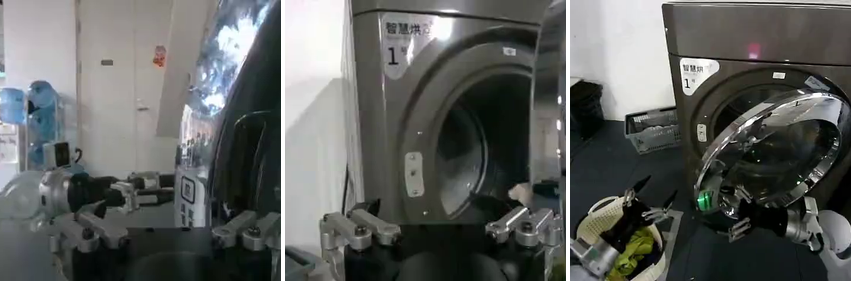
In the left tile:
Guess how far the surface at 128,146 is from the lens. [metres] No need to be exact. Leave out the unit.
3.7
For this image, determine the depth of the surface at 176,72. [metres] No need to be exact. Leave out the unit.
1.4
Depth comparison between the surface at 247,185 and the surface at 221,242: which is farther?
surface at 247,185
